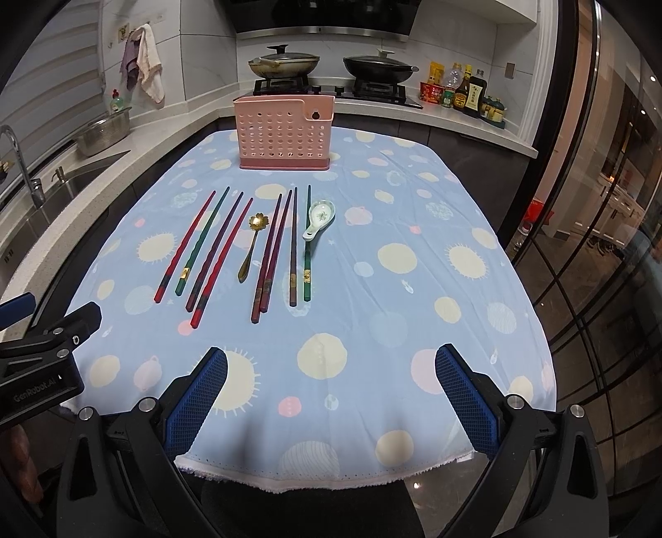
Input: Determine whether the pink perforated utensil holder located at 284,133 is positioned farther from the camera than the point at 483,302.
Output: yes
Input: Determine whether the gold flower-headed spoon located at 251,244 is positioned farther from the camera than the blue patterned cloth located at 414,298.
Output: yes
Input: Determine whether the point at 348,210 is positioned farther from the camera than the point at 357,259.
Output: yes
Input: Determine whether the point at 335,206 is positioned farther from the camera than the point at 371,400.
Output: yes
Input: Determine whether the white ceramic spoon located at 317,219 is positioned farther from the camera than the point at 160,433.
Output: yes
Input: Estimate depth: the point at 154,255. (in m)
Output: approx. 0.299 m
